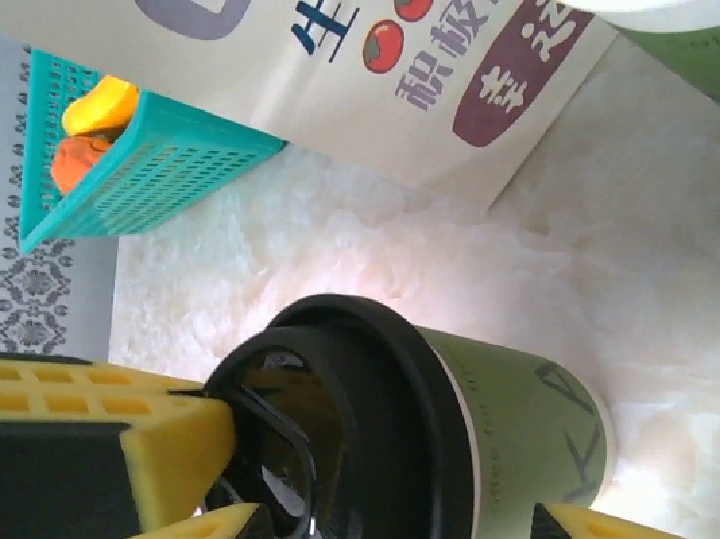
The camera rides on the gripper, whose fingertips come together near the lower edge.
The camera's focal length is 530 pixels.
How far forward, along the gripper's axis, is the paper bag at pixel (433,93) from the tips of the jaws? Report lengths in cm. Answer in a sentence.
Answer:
Along the gripper's pointing direction, the paper bag at pixel (433,93) lies ahead of the fingertips by 12.7 cm.
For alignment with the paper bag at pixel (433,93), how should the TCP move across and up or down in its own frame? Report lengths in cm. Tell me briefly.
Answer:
Go 1.1 cm right and 6.6 cm up.
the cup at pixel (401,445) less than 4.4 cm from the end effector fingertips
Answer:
Yes
